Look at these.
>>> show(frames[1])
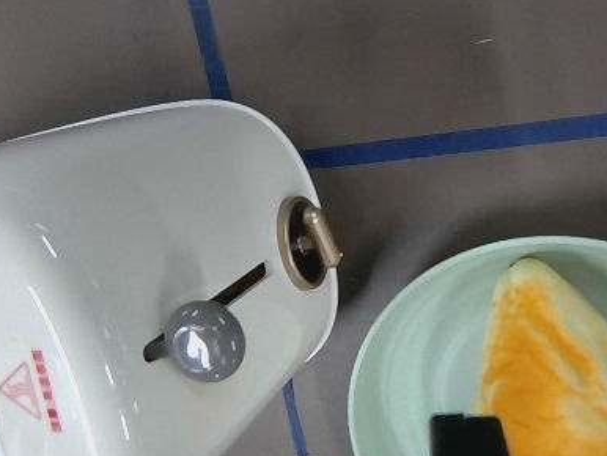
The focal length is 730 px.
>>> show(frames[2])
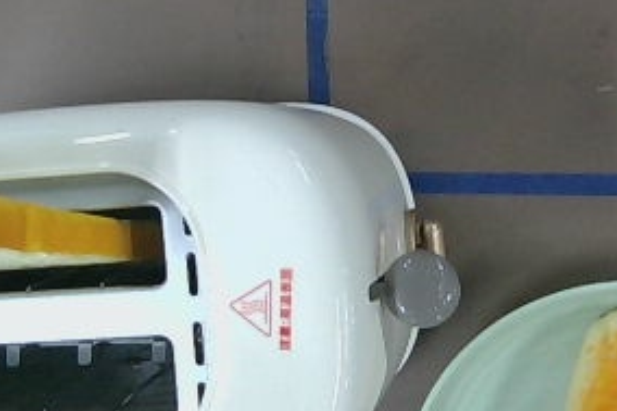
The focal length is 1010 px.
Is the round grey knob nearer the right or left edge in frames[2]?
right

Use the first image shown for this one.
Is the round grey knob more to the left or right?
left

